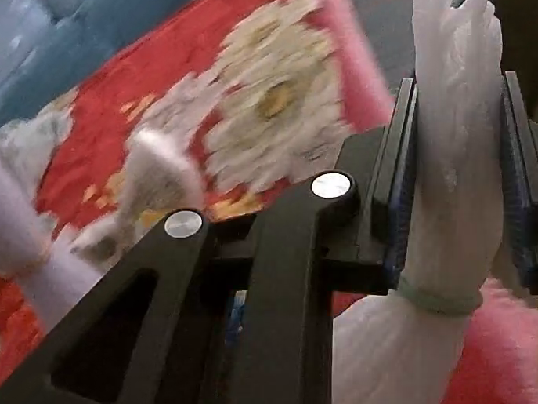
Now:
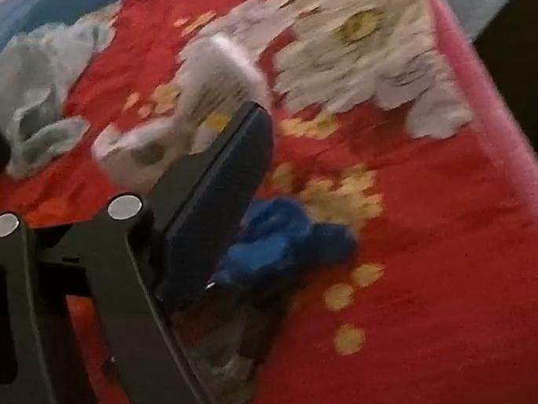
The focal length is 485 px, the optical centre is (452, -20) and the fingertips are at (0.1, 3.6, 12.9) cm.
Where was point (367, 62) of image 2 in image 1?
[282, 138]
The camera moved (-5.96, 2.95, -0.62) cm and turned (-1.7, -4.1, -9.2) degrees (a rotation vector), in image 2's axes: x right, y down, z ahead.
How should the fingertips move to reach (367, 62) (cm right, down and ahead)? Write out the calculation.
Same point in image 1: (282, 138)
Lens distortion: too large to triangulate
Depth ≈ 37.5 cm
Right of the camera = (x − centre x) × depth ÷ focal length = (367 − 452) × 37.5 ÷ 485 = -6.6 cm
Down from the camera = (y − centre y) × depth ÷ focal length = (62 − (-20)) × 37.5 ÷ 485 = 6.3 cm
Offset = (right, down, depth) − fingertips = (-6.6, 6.3, 37.5) − (0.1, 3.6, 12.9) = (-6.7, 2.7, 24.6) cm
Between the fingers? no
